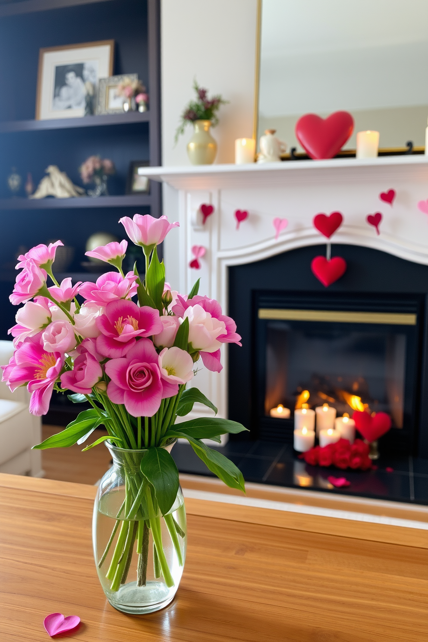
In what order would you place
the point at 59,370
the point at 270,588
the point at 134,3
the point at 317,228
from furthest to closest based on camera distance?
the point at 134,3
the point at 317,228
the point at 270,588
the point at 59,370

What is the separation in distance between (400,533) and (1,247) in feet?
10.3

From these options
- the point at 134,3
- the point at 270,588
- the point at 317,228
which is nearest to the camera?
the point at 270,588

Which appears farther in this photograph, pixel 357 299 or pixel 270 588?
pixel 357 299

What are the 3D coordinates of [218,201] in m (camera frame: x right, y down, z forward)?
(0.02, -0.58, 2.65)

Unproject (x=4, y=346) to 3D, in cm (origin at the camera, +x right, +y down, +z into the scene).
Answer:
(-83, 10, 216)

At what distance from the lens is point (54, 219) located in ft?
11.3

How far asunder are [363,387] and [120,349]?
227 cm

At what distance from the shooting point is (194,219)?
263cm

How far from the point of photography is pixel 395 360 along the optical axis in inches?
104

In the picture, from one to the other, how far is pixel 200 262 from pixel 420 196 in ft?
3.47

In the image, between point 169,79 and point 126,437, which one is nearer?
point 126,437

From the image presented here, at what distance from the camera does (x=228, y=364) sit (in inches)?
108

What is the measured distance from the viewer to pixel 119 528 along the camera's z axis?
0.69 m

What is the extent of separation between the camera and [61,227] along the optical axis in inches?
136

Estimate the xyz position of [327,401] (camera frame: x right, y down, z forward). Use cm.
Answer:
(57, 40, 275)

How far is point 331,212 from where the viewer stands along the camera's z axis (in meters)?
2.50

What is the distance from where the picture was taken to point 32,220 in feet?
11.5

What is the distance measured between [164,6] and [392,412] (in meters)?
2.28

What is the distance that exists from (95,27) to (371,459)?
282 centimetres

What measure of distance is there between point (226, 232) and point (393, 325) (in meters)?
0.91

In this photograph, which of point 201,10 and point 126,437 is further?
point 201,10

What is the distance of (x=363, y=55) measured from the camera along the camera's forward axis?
2.48 m
